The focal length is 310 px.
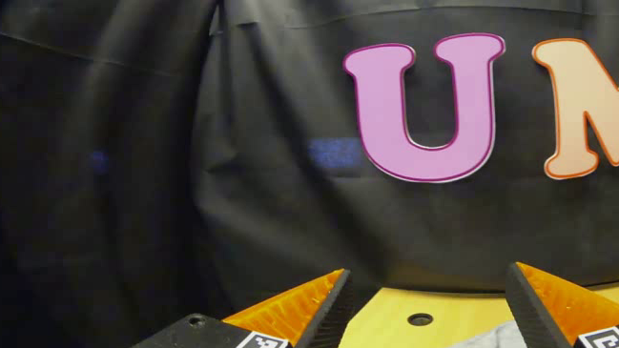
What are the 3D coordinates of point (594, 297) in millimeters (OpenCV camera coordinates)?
(99, 63, 70)

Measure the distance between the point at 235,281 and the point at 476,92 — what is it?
2.445ft

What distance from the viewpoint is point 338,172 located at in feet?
2.10

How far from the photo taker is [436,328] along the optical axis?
496mm

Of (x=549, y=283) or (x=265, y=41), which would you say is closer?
(x=549, y=283)

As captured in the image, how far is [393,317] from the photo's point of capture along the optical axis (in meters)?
0.57

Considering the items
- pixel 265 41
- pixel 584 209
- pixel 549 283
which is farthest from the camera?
pixel 265 41

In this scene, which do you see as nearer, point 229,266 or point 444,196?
point 444,196

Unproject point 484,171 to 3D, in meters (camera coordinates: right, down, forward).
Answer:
(0.315, 0.000, 0.491)

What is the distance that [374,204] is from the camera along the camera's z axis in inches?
24.52

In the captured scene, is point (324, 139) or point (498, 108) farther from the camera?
point (324, 139)

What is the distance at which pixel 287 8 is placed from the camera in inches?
24.83

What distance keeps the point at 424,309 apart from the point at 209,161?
601mm

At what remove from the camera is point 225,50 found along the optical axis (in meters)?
0.68

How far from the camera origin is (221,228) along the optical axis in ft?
2.36

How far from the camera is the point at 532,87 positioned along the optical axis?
1.352 feet

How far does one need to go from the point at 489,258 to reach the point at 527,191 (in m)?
0.19

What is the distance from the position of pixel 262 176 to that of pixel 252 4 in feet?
1.54

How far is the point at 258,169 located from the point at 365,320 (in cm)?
43.4

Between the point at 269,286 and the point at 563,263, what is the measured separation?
0.68m

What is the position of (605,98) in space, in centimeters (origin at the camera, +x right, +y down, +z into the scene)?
(51.9, -14.5, 33.8)

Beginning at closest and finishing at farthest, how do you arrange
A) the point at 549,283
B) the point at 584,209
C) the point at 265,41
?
the point at 549,283 → the point at 584,209 → the point at 265,41

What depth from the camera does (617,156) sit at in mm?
344
